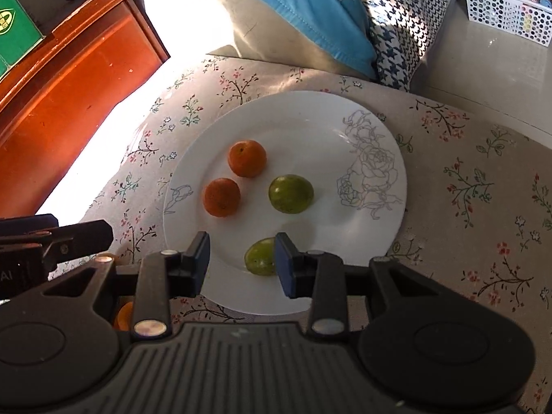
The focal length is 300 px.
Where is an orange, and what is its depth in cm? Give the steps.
Position in the image: (246, 157)
Edges: (227, 158), (266, 158)
Span in the image = 266 − 227 = 39 px
Actual span ≈ 3.3 cm
Depth = focal length × actual span ÷ span in the image = 300 × 3.3 ÷ 39 = 25.4 cm
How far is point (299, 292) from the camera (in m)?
0.10
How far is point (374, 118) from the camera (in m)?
0.23
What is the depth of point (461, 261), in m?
0.16
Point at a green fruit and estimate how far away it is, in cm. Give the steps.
Position in the image: (291, 195)
Edges: (268, 194), (313, 194)
Span in the image = 313 − 268 = 45 px
Actual span ≈ 3.3 cm
Depth = focal length × actual span ÷ span in the image = 300 × 3.3 ÷ 45 = 22.0 cm
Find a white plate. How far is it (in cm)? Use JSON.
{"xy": [323, 138], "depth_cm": 25.4}
